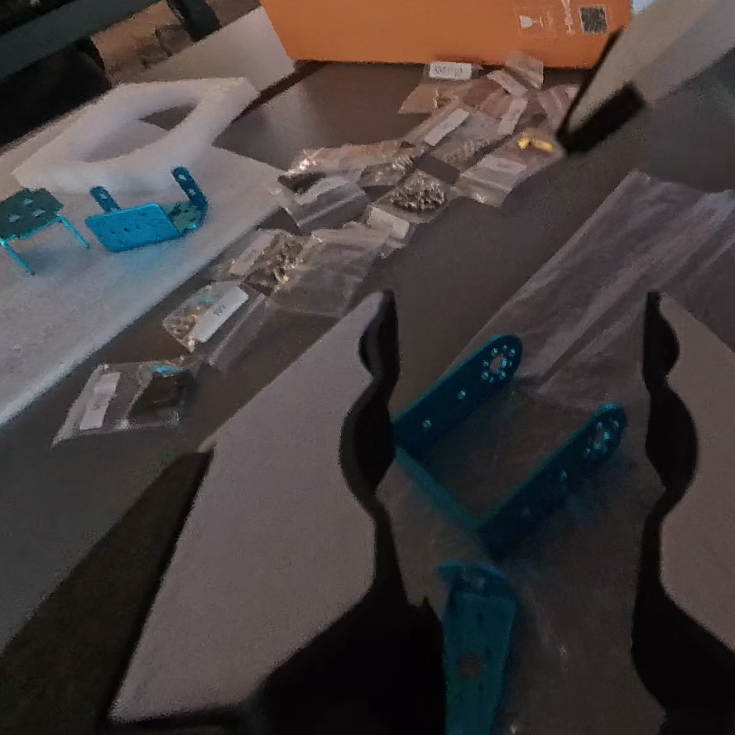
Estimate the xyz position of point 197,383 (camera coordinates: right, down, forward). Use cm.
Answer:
(-6.9, 0.7, 32.7)

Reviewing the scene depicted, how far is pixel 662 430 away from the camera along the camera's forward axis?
99 millimetres

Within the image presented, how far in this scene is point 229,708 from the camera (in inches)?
2.62

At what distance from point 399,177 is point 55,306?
0.194 meters

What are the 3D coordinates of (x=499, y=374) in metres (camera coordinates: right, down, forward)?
(0.054, 0.003, 0.254)

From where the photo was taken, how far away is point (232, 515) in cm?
8.7

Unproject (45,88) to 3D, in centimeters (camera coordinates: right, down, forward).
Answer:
(-62.8, -58.4, 159.8)

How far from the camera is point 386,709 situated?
0.644 ft

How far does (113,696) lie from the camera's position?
0.229ft

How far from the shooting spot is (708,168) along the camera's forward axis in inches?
11.54

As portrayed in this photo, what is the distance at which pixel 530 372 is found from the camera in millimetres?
257

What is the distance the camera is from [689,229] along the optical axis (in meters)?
0.272

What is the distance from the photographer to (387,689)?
199 millimetres
